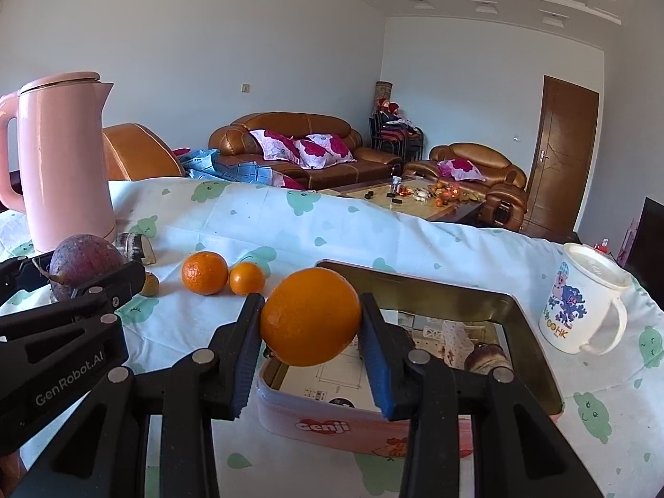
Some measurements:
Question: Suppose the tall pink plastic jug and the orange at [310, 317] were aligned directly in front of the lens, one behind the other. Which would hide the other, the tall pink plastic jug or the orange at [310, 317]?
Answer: the orange

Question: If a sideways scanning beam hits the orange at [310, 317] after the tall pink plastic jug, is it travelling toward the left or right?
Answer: right

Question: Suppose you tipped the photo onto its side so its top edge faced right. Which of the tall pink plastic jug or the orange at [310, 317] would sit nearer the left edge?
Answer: the orange

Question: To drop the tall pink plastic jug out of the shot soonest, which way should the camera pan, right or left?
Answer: right

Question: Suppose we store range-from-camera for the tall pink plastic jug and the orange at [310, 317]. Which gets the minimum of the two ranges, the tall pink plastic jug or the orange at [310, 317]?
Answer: the orange

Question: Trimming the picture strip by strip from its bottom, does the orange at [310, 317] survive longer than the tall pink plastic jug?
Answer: no

